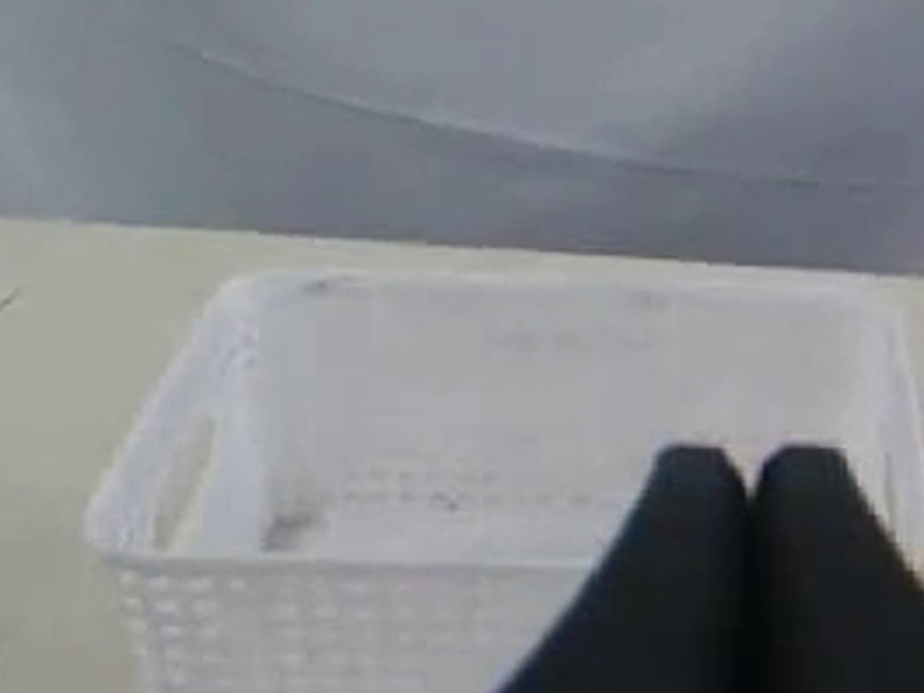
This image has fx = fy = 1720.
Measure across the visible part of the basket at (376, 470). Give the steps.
Real size ≈ 23.3 cm
Opposite edges: (122, 601), (907, 354)
Apparent size = √((907 - 122)² + (601 - 354)²) = 823 px
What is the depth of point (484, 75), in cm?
112.9
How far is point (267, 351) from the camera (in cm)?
56.1
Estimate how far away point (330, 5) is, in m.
1.123
